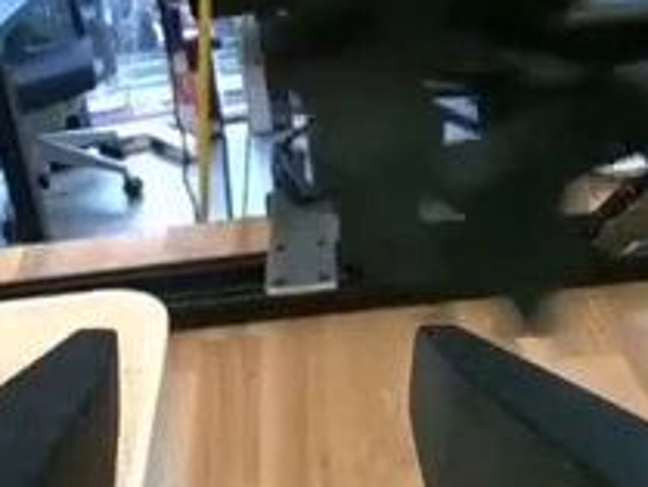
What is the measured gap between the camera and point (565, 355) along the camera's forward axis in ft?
2.146

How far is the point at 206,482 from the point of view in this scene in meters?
0.575

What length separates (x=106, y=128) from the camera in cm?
299.5

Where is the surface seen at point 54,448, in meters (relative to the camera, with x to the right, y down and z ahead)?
(-0.021, 0.016, 0.075)

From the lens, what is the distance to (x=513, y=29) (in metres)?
0.273

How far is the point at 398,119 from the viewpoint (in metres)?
0.266

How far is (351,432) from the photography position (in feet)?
1.979

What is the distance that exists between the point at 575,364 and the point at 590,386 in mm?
23

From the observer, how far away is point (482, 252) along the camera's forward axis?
0.266 meters

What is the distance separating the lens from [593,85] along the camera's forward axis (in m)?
0.298

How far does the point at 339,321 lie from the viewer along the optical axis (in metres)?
0.716

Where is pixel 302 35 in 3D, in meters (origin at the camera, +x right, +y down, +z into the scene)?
(-0.007, -0.055, 0.265)

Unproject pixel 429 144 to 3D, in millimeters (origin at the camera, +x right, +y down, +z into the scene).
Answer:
(26, -25, 264)
